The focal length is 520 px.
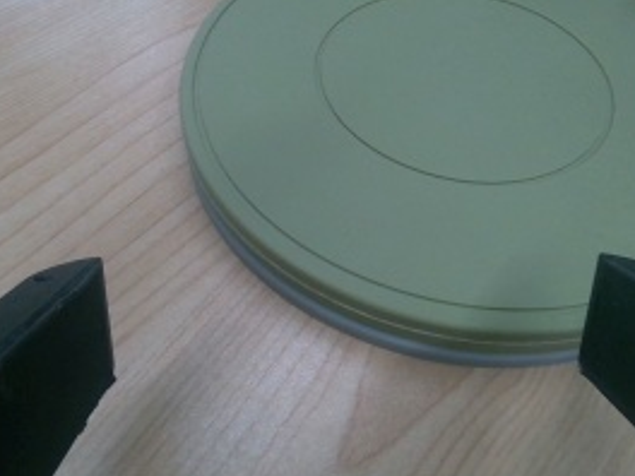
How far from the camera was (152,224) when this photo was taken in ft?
0.451

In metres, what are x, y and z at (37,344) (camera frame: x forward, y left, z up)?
(0.064, 0.036, -0.014)

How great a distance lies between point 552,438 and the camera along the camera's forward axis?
11.3 centimetres

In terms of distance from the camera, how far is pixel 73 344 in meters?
0.073

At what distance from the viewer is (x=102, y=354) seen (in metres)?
0.081

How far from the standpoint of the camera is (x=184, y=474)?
10.4 centimetres

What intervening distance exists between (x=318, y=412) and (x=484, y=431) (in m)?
0.036

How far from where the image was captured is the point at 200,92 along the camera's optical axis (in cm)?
14.4

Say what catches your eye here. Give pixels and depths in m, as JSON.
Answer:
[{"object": "disc", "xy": [479, 140], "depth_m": 0.138}]

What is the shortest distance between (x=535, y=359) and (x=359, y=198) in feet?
0.177

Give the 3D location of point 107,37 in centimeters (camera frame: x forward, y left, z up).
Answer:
(18.1, 7.4, 7.1)

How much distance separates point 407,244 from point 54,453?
0.269 ft

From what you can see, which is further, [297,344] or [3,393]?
[297,344]

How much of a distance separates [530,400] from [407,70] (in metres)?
0.093

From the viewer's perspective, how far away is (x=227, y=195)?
5.03 inches

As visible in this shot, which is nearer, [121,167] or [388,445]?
[388,445]

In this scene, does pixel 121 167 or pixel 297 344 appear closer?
pixel 297 344

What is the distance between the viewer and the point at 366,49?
0.155 m
